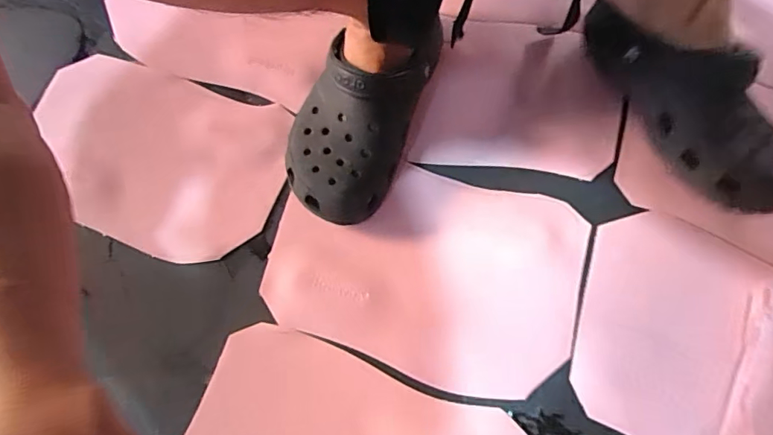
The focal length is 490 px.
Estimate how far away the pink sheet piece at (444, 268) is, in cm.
43.8
